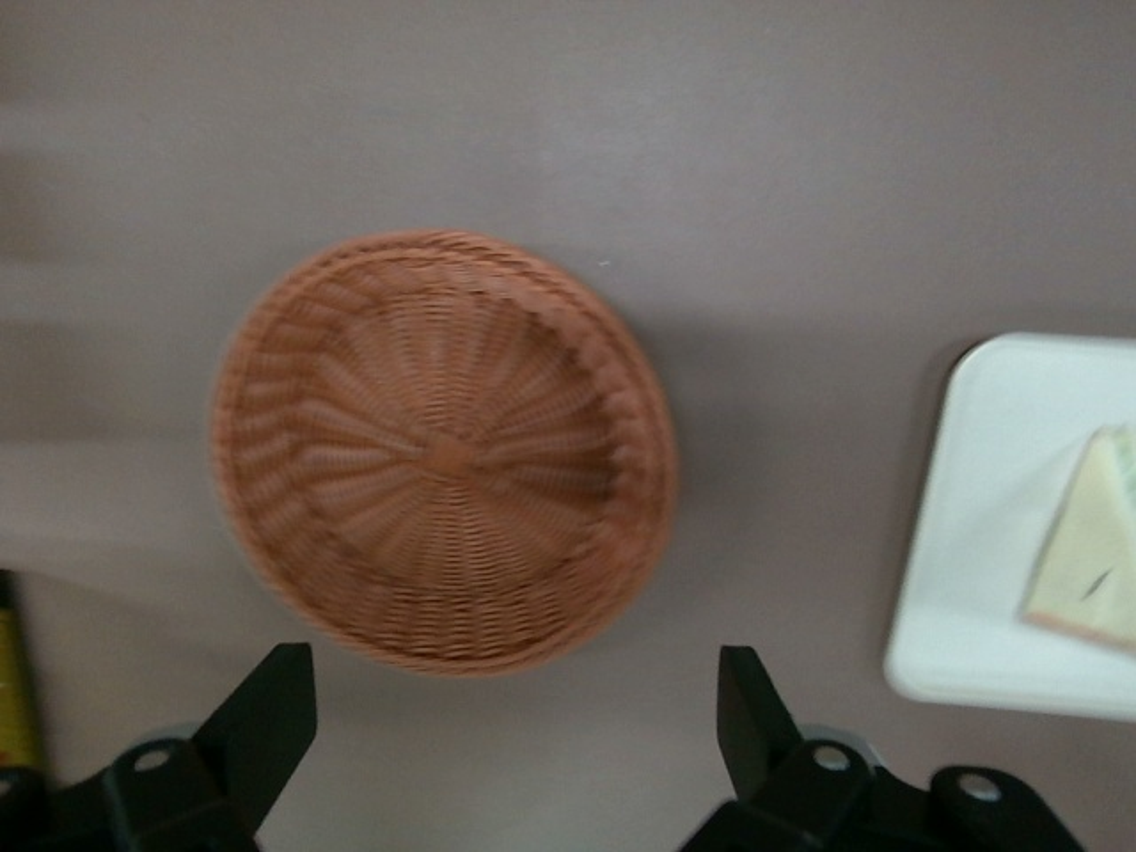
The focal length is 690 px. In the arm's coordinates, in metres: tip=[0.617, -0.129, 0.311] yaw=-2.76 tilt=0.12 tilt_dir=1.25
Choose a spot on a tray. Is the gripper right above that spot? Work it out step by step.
Tray: at (986, 531)
Spot straight below the gripper: (586, 399)
Offset right in the picture: about 0.273 m
Offset up in the picture: about -0.096 m
Picture right, in the arm's axes = (cos(yaw), sin(yaw)) = (cos(-2.76), sin(-2.76)) = (-0.928, -0.372)
Picture up, in the arm's axes = (-sin(yaw), cos(yaw)) = (0.372, -0.928)
Move = offset right * picture right + offset up * picture up = 0.273 * (-0.928, -0.372) + (-0.096) * (0.372, -0.928) = (-0.289, -0.012) m
Goal = tip + move = (0.617, -0.129) + (-0.289, -0.012) = (0.328, -0.141) m
Distance to move = sqrt((-0.289)^2 + (-0.012)^2) = 0.289 m
Lined up (within 0.02 m)? 0.289 >= 0.02, so no
